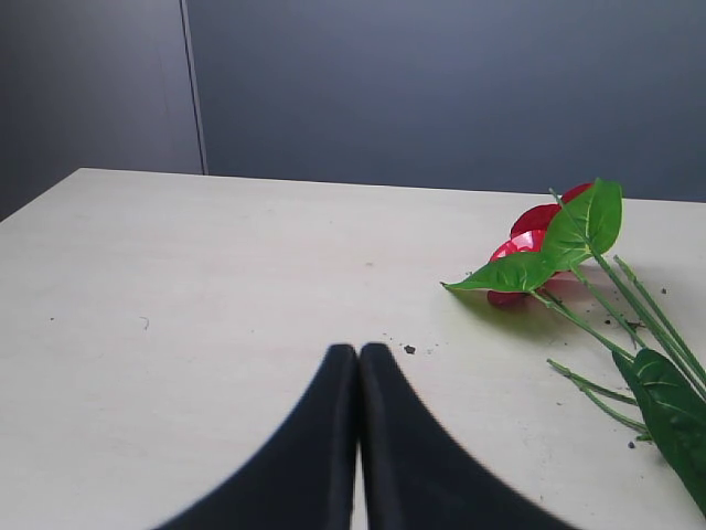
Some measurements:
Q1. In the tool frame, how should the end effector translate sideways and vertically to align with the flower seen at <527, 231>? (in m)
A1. To center the flower seen at <527, 231> on the tool axis, the gripper moves 0.157 meters right and 0.092 meters down.

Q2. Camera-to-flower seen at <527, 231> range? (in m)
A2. It's roughly 0.490 meters from the lens.

